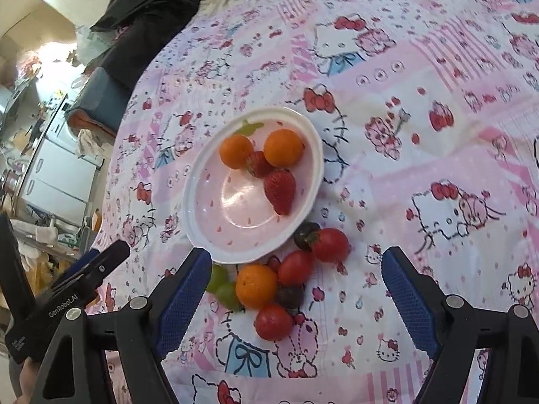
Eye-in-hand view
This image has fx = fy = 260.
- Reading the picture upward from its lower edge, which comes last, the red tomato at (330, 246) or the strawberry at (280, 182)?
A: the red tomato
B: the strawberry
- B
- Suppose the image is a map with north at the top. Is the red tomato at (330, 246) north of the red fruit at (273, 323)?
A: no
B: yes
- B
